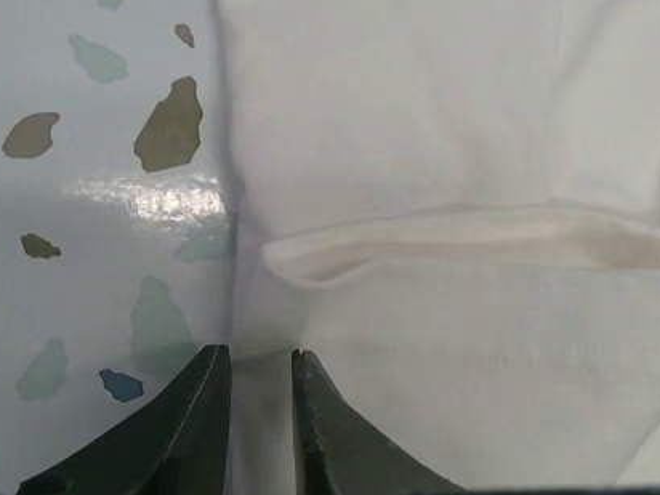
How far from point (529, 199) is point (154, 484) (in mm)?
149

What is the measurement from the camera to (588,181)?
0.198m

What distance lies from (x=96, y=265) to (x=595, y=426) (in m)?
0.154

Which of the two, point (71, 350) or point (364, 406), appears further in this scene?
point (364, 406)

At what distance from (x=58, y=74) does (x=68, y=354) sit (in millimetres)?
65

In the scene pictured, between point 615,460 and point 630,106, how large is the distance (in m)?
0.112

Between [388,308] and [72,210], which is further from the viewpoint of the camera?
[388,308]

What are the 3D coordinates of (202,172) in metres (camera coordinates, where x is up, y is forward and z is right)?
(0.019, 0.154, -0.032)

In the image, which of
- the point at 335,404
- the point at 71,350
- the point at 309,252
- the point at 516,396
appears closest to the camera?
the point at 335,404

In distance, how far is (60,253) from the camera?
141 millimetres

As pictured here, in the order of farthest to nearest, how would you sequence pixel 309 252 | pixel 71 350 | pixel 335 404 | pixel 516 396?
1. pixel 516 396
2. pixel 309 252
3. pixel 71 350
4. pixel 335 404

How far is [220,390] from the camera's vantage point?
0.376 feet

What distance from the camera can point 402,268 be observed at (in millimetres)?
173

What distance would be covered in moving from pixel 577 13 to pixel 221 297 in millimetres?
141

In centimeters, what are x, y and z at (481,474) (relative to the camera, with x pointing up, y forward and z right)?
(-6.6, 18.2, 4.4)

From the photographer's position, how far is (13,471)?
13.7 centimetres

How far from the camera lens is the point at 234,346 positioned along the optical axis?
0.157 m

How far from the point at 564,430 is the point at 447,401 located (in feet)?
0.134

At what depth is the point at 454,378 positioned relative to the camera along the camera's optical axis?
0.590 feet

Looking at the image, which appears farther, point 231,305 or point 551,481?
point 551,481

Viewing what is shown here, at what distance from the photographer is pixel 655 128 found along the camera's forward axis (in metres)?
0.210

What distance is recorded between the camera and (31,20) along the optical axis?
139mm

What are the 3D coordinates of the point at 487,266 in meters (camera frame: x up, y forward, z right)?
(-0.006, 0.185, 0.046)
